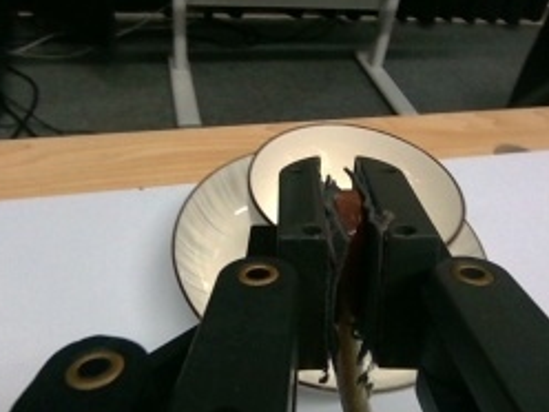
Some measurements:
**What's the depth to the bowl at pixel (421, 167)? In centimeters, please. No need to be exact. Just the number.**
28

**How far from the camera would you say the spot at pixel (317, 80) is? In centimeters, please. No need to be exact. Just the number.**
174

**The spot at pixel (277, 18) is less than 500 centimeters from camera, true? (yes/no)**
Yes.

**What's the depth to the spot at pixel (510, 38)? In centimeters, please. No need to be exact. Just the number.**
227

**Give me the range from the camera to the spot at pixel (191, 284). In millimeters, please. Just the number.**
252

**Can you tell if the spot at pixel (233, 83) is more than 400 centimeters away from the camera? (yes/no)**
No.

